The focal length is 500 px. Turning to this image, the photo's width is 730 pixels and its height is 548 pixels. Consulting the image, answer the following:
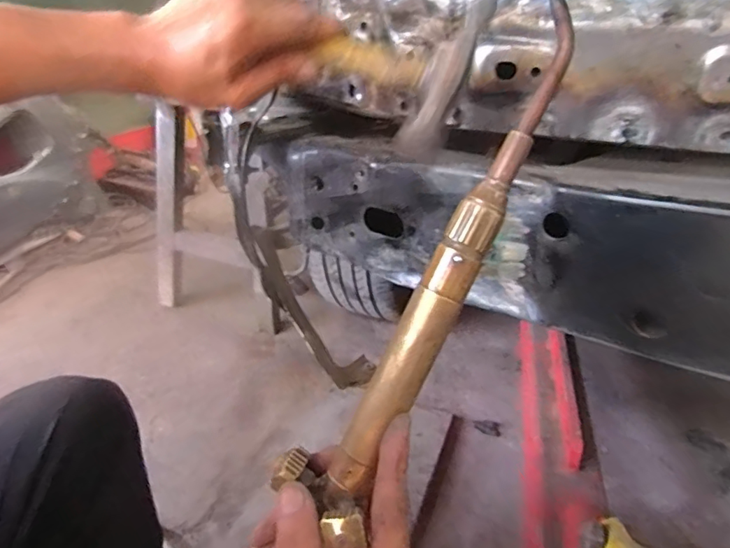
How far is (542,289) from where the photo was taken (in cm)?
37.2

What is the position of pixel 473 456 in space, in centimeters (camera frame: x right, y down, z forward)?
(21.6, 36.6, 101.9)

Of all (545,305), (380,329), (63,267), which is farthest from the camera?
(63,267)

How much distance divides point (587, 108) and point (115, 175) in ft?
6.53

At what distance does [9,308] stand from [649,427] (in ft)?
5.26

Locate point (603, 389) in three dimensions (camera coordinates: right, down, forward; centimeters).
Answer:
(55.2, 26.8, 118.8)

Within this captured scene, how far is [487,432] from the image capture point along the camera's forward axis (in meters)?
1.08

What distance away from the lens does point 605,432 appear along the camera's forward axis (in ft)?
3.45

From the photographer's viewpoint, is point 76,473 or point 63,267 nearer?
point 76,473

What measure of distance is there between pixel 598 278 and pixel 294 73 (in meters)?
0.25

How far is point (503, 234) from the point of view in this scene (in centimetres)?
37.4

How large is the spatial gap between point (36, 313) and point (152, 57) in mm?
1279

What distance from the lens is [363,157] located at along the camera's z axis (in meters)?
0.42

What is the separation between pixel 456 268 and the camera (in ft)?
0.87

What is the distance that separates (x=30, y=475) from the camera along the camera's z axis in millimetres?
438

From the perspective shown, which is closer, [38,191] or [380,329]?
[380,329]

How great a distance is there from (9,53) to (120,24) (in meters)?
0.07

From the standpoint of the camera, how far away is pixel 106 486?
0.50 m

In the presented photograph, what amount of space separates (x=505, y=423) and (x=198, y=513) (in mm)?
643

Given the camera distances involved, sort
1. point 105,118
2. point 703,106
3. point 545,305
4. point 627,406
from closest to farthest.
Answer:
1. point 703,106
2. point 545,305
3. point 627,406
4. point 105,118

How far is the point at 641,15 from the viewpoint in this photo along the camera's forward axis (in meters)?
0.30

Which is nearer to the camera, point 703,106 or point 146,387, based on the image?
point 703,106

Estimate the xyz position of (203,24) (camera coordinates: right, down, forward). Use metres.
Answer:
(-0.102, -0.157, 0.312)
